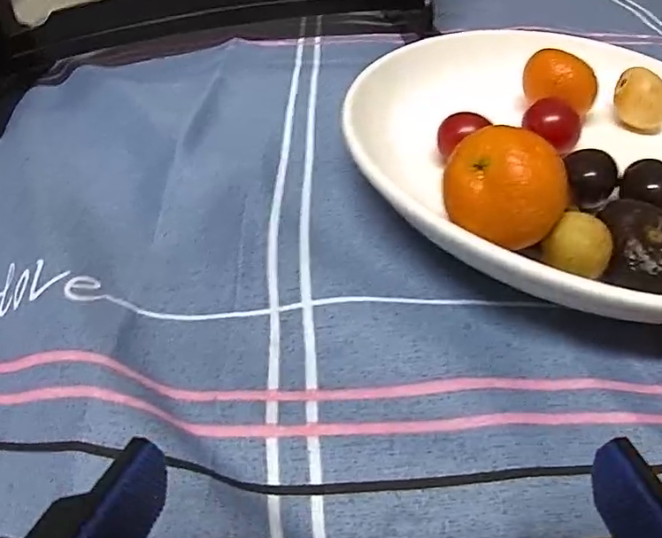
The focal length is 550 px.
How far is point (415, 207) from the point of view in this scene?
0.188 m

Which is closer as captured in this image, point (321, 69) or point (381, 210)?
point (381, 210)

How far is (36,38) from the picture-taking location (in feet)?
1.229

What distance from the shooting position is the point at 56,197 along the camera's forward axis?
10.68 inches

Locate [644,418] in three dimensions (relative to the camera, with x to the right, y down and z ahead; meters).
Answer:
(0.106, 0.051, 0.158)

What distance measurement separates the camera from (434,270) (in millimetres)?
214

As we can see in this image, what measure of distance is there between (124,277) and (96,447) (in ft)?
0.287

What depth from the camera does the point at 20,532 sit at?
5.62 inches

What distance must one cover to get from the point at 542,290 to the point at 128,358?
14.5 centimetres

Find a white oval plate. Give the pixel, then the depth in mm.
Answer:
(396, 116), 275 mm

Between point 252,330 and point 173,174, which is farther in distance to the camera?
point 173,174

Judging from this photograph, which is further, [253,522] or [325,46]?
[325,46]

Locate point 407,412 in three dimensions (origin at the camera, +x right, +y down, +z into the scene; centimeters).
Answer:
(2.4, 4.6, 17.0)

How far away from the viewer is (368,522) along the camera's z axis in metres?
0.146

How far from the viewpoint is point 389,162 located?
24.6 cm

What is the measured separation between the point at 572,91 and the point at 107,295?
0.830 feet

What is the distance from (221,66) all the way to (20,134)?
153mm

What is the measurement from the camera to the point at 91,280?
21.2 cm
